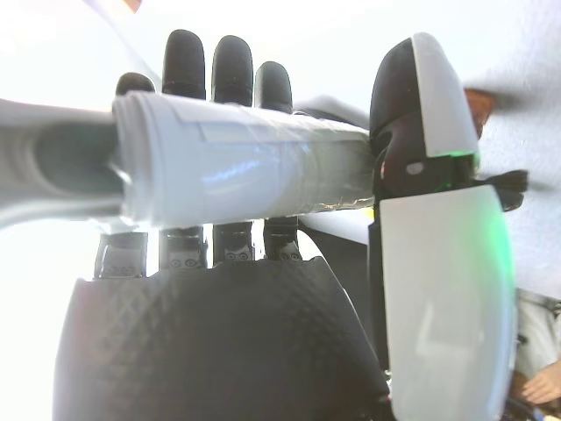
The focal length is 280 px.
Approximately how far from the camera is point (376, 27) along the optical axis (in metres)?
0.175

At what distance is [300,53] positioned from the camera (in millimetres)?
220

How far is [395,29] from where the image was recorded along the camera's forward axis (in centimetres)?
17.0

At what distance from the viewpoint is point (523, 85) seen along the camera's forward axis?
0.545 ft

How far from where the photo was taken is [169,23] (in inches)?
9.94

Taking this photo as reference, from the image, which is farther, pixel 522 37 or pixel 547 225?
pixel 547 225

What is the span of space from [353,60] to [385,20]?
0.129 feet

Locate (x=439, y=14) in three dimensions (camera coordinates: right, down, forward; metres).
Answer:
(0.090, -0.120, 0.150)

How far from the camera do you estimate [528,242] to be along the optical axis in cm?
35.0

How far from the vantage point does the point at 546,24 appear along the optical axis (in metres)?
0.132

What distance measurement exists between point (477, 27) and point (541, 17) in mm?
29

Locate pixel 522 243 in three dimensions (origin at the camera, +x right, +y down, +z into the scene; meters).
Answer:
(0.321, 0.023, 0.356)

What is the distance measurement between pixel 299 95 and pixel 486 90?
0.505 ft

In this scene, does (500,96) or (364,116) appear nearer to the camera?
(500,96)

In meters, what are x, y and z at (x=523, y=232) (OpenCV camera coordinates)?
(0.299, 0.009, 0.331)

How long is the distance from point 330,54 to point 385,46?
4.2cm

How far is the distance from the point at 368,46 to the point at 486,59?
74 millimetres

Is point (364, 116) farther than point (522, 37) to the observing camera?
Yes

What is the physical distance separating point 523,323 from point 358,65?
4.021 ft

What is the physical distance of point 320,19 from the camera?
0.611 ft

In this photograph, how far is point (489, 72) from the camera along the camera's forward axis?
169mm
